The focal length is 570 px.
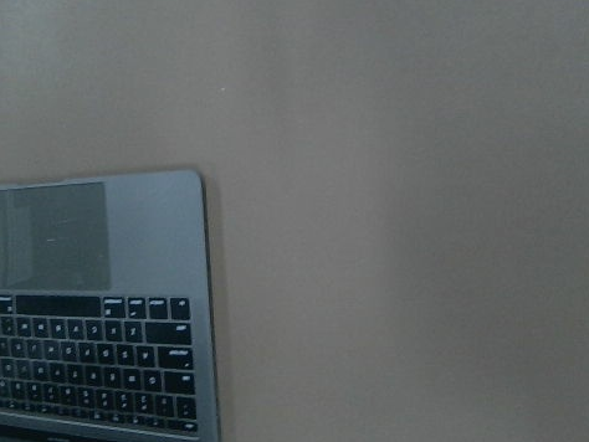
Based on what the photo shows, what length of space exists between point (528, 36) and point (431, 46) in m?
0.054

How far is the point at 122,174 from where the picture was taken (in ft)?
1.458

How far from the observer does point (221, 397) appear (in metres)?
0.417

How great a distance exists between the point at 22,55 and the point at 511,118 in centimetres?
39.1

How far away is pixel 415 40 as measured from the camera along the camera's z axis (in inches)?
13.92

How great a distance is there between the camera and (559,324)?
32.6 cm

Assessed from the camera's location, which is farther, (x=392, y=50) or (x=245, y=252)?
(x=245, y=252)

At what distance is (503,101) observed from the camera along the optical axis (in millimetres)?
334

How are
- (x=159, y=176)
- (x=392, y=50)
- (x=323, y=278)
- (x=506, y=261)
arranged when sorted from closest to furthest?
(x=506, y=261)
(x=392, y=50)
(x=323, y=278)
(x=159, y=176)

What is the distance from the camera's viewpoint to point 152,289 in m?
0.429

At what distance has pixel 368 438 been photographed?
37.4cm

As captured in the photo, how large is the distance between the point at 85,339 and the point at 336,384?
0.687 ft

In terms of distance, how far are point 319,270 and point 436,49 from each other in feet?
0.515

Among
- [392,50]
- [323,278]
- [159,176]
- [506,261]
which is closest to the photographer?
[506,261]

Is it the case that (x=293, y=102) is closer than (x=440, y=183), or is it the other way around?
(x=440, y=183)

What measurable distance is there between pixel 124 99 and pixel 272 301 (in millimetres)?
193

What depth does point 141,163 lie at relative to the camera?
0.438m

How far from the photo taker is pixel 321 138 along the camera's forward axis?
14.97 inches

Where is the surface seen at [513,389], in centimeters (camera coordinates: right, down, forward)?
(13.0, 10.0, 33.7)

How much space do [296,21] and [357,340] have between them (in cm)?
21.5

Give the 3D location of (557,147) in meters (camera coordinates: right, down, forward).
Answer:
(0.148, -0.042, 0.324)

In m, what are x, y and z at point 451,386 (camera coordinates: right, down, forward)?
(0.097, 0.102, 0.351)

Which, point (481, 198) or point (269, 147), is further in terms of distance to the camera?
point (269, 147)
